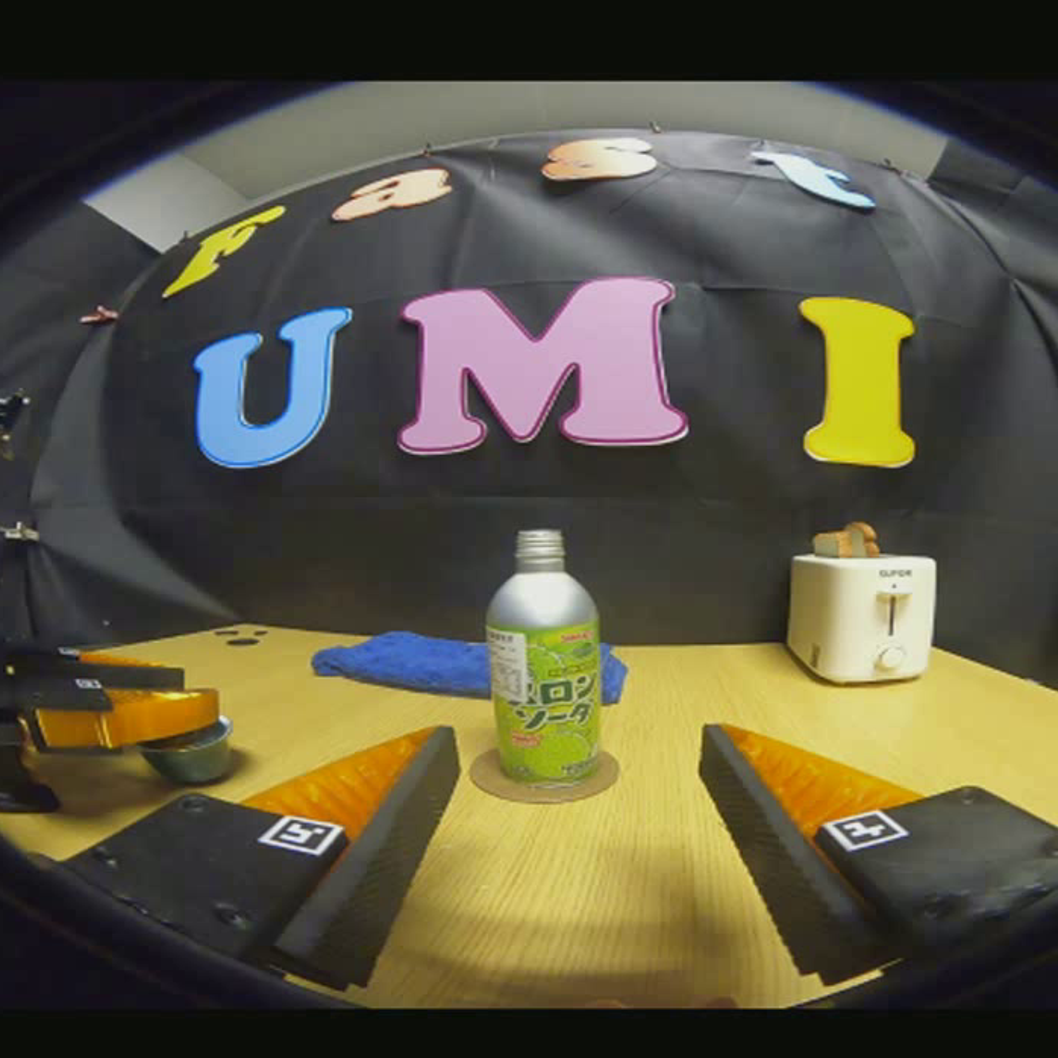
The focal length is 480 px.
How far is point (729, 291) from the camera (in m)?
0.522
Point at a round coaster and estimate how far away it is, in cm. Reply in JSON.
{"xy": [529, 793], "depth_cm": 26.6}
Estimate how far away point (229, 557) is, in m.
0.618
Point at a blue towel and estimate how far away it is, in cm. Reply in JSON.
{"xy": [408, 661], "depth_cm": 49.6}
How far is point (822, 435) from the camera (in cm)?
53.9
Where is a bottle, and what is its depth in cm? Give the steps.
Position in the image: (543, 616)
Opposite edges: (490, 661), (600, 652)
Size in pixels = √((600 − 490)² + (661 − 652)²) = 110 px
Actual size ≈ 6.2 cm
Depth = focal length × actual size / size in pixels = 480 × 6.2 / 110 = 27.1 cm
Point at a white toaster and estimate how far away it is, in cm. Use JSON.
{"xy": [858, 596], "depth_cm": 39.3}
